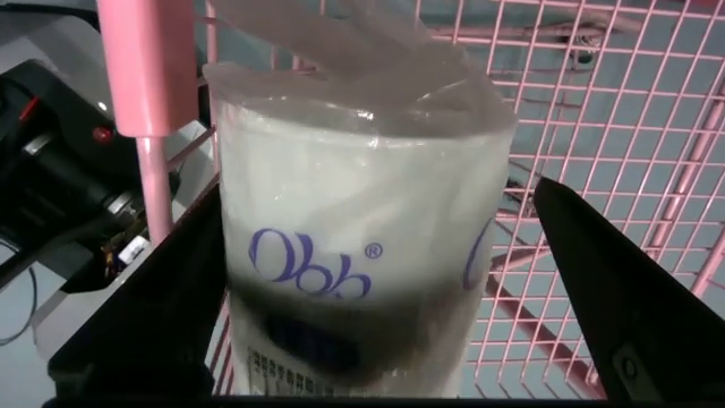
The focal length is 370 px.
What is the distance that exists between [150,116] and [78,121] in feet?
1.966

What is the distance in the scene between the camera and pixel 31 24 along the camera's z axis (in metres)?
0.489

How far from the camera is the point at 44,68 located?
523mm

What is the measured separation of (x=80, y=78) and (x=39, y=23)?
7.5 cm

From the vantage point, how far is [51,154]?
576 mm

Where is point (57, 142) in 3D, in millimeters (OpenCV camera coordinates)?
(-473, -95, 571)

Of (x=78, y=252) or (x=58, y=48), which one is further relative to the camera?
(x=78, y=252)

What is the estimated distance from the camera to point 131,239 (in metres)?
0.731

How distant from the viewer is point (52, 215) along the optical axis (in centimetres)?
62.8

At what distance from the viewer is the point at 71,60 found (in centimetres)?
51.4

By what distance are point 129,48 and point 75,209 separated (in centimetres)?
68.1

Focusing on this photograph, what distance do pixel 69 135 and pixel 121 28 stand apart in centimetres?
61.7

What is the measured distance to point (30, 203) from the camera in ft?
2.018

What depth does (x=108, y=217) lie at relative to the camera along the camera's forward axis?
655 mm

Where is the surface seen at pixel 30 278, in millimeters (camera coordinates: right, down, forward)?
(-756, 171, 839)
